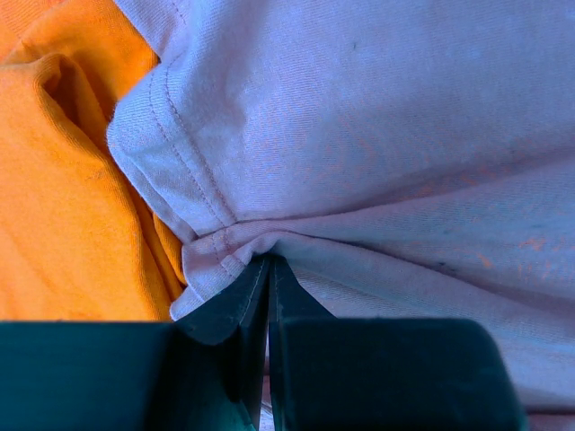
Query: Report the depth value at the spot at pixel (173, 255). Use a full sentence.
Result: The distance from the camera to the spot at pixel (173, 255) comes out to 143 mm.
Query: Report the depth value at the spot at pixel (328, 28). Use a full sentence.
Result: The distance from the camera to the spot at pixel (328, 28) comes out to 102 mm.
Query: Report the depth value at the spot at pixel (319, 19). Use a full sentence.
Result: The distance from the camera to the spot at pixel (319, 19) comes out to 101 mm.
Query: Report the depth value at the spot at pixel (152, 288). Use a full sentence.
Result: The distance from the camera to the spot at pixel (152, 288) comes out to 142 mm.
Query: Report the depth value at the spot at pixel (526, 140). Use a full sentence.
Result: The distance from the camera to the spot at pixel (526, 140) comes out to 99 mm.
Query: Report the depth value at the spot at pixel (410, 254). Use a full sentence.
Result: The distance from the camera to the spot at pixel (410, 254) comes out to 127 mm.
